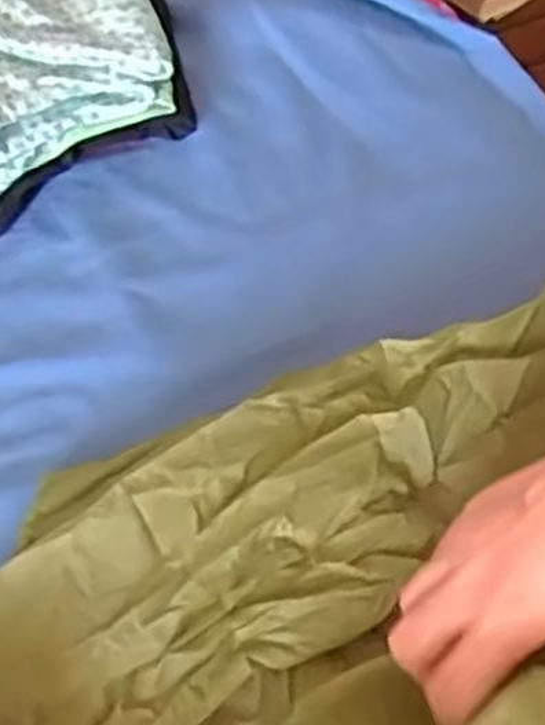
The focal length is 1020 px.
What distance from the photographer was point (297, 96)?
2.159 feet

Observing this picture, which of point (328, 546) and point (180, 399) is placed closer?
point (328, 546)

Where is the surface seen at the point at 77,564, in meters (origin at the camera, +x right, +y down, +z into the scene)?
(-0.084, 0.088, 0.454)

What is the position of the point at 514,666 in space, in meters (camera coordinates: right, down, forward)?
(0.092, 0.115, 0.387)

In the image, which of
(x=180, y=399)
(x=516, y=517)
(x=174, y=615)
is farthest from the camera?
(x=180, y=399)

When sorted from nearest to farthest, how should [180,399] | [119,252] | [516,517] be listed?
[516,517] → [180,399] → [119,252]

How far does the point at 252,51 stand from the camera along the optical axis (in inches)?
26.95

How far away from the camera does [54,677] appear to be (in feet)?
1.445

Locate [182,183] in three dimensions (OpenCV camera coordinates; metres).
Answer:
(-0.054, -0.109, 0.623)

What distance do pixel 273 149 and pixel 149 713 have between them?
34.5 centimetres

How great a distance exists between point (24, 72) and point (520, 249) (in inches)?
11.92

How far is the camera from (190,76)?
0.665m

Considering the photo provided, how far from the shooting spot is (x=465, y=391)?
480mm

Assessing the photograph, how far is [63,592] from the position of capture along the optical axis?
1.483 ft

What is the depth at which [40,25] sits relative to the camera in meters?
0.603

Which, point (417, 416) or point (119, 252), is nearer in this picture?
point (417, 416)

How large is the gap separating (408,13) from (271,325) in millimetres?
287

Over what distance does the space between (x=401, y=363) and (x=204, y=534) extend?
12.5 centimetres

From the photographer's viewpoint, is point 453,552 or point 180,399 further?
point 180,399

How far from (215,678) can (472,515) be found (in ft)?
0.417

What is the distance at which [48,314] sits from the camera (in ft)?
1.887

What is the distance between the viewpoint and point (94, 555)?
455 millimetres

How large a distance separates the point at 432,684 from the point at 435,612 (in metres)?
0.027
